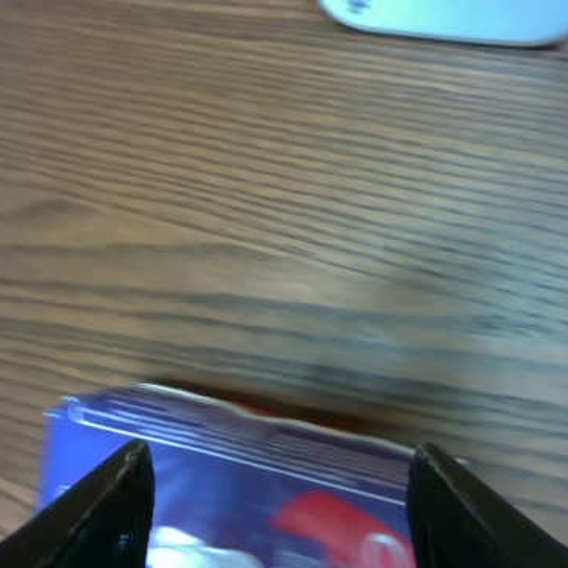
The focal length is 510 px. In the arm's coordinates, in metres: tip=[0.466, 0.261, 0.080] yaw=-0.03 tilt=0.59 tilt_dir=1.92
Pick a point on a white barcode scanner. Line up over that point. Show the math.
White barcode scanner: pixel (497, 22)
Where the gripper would land: (316, 431)
Error right in the picture ~ 0.056 m
Error up in the picture ~ 0.131 m
Picture right, in the arm's axes = (cos(yaw), sin(yaw)) = (cos(-0.03), sin(-0.03)) = (1.000, -0.030)
Picture up, in the arm's axes = (-sin(yaw), cos(yaw)) = (0.030, 1.000)
Move = error right * picture right + error up * picture up = 0.056 * (1.000, -0.030) + 0.131 * (0.030, 1.000) = (0.060, 0.129) m
Goal = tip + move = (0.466, 0.261) + (0.060, 0.129) = (0.526, 0.390) m
Length of the move = sqrt(0.060**2 + 0.129**2) = 0.142 m
Lined up already (within 0.02 m)? 0.142 >= 0.02, so no
